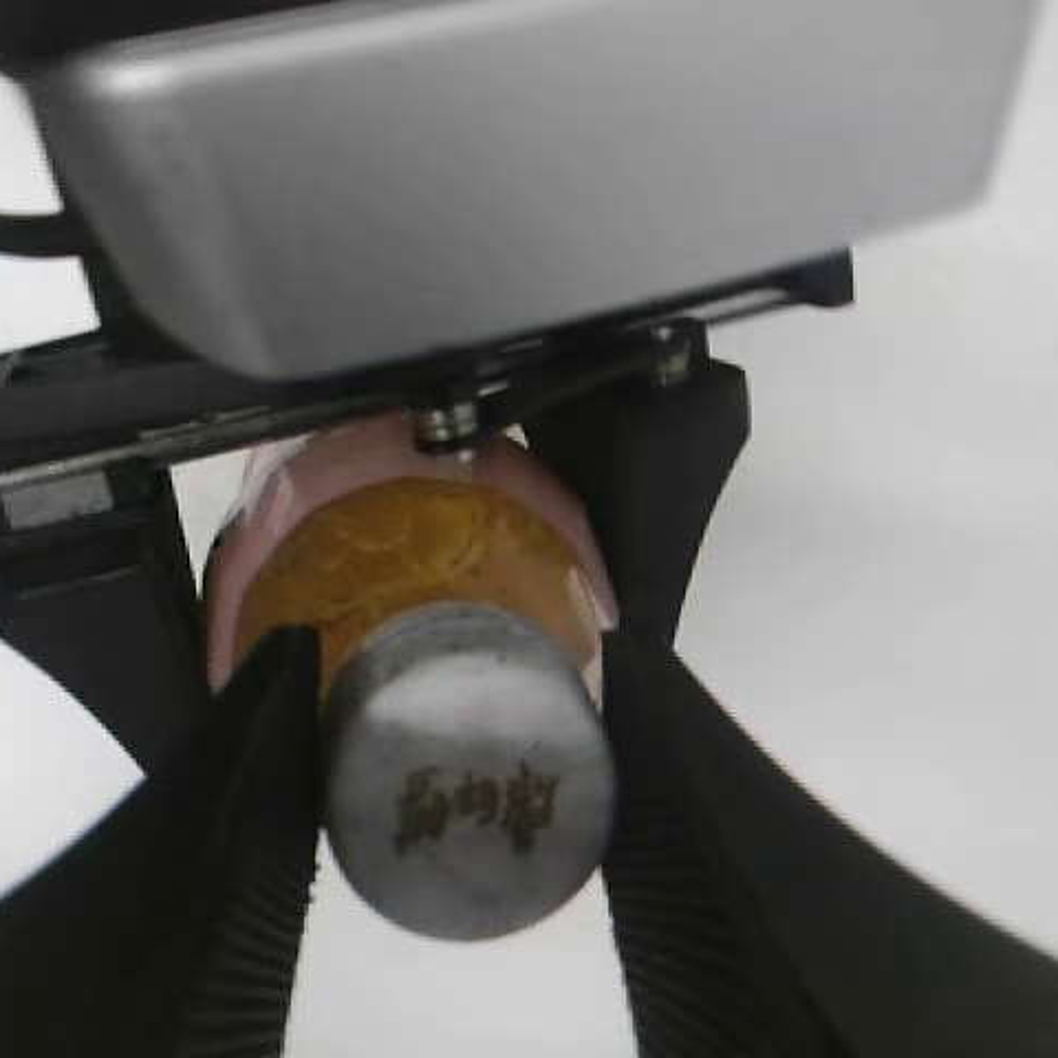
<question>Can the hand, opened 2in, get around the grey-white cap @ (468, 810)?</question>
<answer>Yes</answer>
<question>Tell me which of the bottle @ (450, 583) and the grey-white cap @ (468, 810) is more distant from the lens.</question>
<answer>The bottle</answer>
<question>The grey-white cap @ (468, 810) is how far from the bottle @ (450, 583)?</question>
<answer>3.6cm</answer>
